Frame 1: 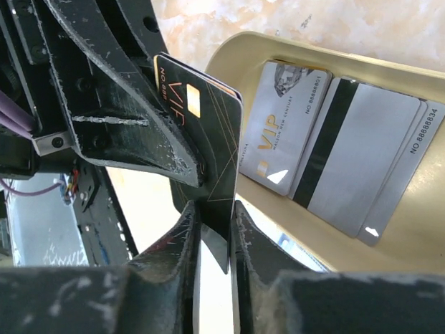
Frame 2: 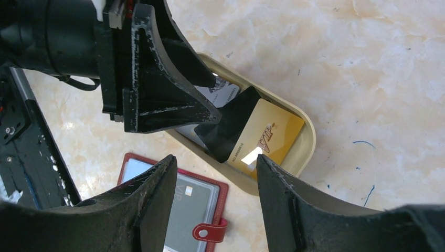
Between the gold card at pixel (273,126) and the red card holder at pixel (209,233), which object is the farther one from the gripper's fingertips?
red card holder
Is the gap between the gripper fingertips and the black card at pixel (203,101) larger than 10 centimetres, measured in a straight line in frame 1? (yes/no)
No.
